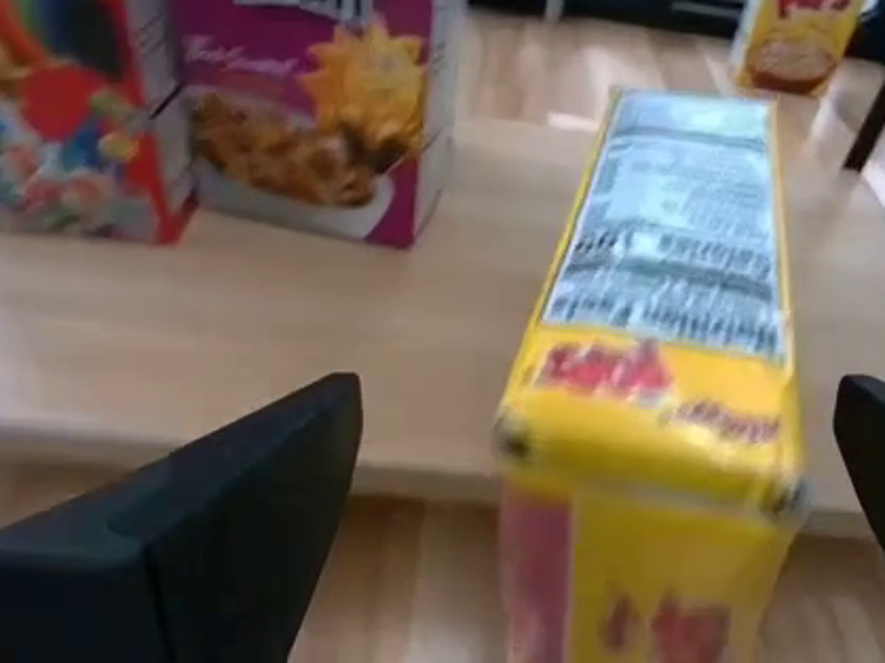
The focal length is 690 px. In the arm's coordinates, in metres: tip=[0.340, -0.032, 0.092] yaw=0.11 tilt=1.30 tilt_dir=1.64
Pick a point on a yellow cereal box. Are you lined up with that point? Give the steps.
Yellow cereal box: at (651, 444)
Going straight down, the gripper lands at: (608, 408)
Error right in the picture ≈ 0.002 m
Error up in the picture ≈ -0.017 m
Picture right, in the arm's axes = (cos(yaw), sin(yaw)) = (cos(0.11), sin(0.11)) = (0.994, 0.110)
Picture up, in the arm's axes = (-sin(yaw), cos(yaw)) = (-0.110, 0.994)
Move = error right × picture right + error up × picture up = 0.002 × (0.994, 0.110) + (-0.017) × (-0.110, 0.994) = (0.004, -0.017) m
Goal = tip + move = (0.340, -0.032) + (0.004, -0.017) = (0.344, -0.049) m
Length of the move = √(0.004² + (-0.017)²) = 0.017 m
Lined up (within 0.02 m)? 0.017 < 0.02, so yes
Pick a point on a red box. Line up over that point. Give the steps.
Red box: at (22, 83)
Going straight down, the gripper lands at: (608, 408)
Error right in the picture ≈ -0.151 m
Error up in the picture ≈ 0.100 m
Picture right, in the arm's axes = (cos(yaw), sin(yaw)) = (cos(0.11), sin(0.11)) = (0.994, 0.110)
Picture up, in the arm's axes = (-sin(yaw), cos(yaw)) = (-0.110, 0.994)
Move = error right × picture right + error up × picture up = -0.151 × (0.994, 0.110) + 0.100 × (-0.110, 0.994) = (-0.161, 0.083) m
Goal = tip + move = (0.340, -0.032) + (-0.161, 0.083) = (0.179, 0.051) m
Length of the move = √((-0.161)² + 0.083²) = 0.181 m
Already lined up (within 0.02 m)? 0.181 ≥ 0.02, so no
